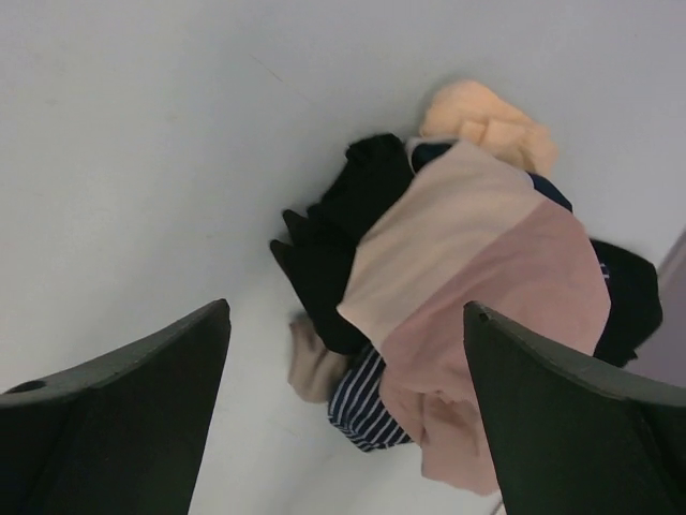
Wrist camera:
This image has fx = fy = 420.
How far into the scene is pixel (140, 279), counting from the camera? Measure in cm.
Answer: 30.2 cm.
For this image, determine the depth of pixel (326, 176). Measure in cm.
Answer: About 32.0 cm.
Which is closest to the camera between pixel (307, 255) and pixel (421, 38)?
Answer: The closer one is pixel (307, 255).
What's the depth to pixel (289, 349)? Measure in cm.
Answer: Estimated at 33.1 cm.
Could you tell me how far apart pixel (326, 176) and pixel (307, 255) really are? Measure in cm.
Answer: I'd say 7.3 cm.
